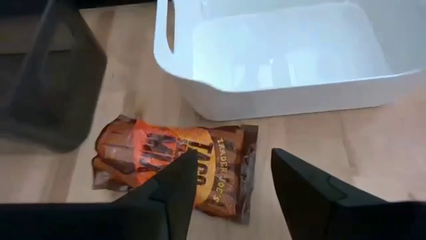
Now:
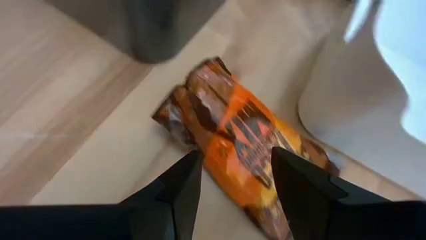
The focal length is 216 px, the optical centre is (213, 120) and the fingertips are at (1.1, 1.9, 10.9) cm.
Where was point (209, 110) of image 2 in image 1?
[122, 161]
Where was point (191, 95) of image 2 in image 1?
[103, 159]
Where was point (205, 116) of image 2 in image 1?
[122, 166]
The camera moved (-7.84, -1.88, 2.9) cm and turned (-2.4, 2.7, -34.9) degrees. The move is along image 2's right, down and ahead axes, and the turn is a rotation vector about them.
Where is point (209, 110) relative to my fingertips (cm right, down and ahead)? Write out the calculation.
Match in image 1: (122, 161)
Lens distortion: small
Corrected for the turn = (122, 161) rotated by (2.4, -2.7, 34.9) degrees = (106, 90)
Shift in x = 106 − 209 = -103 px
Pixels from centre = 106 − 213 = -107 px
Depth = (focal length × move right − pixels from centre × move ahead) / shift = (216 × (-7.84) − (-107) × 2.9) / (-103) = (-1693.44 − (-310.3)) / (-103) = -1383.14 / (-103) = 13.4 cm
Right of the camera = (x − centre x) × depth / focal length = (209 − 213) × 13.4 / 216 = -0.2 cm
Down from the camera = (y − centre y) × depth / focal length = (110 − 120) × 13.4 / 216 = -0.6 cm
From the fingertips = (right, down, depth) − fingertips = (-0.2, -0.6, 13.4) − (1.1, 1.9, 10.9) = (-1.3, -2.5, 2.5) cm
Between the fingers? no
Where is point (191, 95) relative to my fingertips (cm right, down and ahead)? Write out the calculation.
Match in image 1: (103, 159)
Lens distortion: small
Corrected for the turn = (103, 159) rotated by (2.4, -2.7, 34.9) degrees = (90, 77)
Shift in x = 90 − 191 = -101 px
Pixels from centre = 90 − 213 = -123 px
Depth = (focal length × move right − pixels from centre × move ahead) / shift = (216 × (-7.84) − (-123) × 2.9) / (-101) = (-1693.44 − (-356.7)) / (-101) = -1336.74 / (-101) = 13.2 cm
Right of the camera = (x − centre x) × depth / focal length = (191 − 213) × 13.2 / 216 = -1.3 cm
Down from the camera = (y − centre y) × depth / focal length = (95 − 120) × 13.2 / 216 = -1.5 cm
From the fingertips = (right, down, depth) − fingertips = (-1.3, -1.5, 13.2) − (1.1, 1.9, 10.9) = (-2.4, -3.4, 2.3) cm
Between the fingers? no
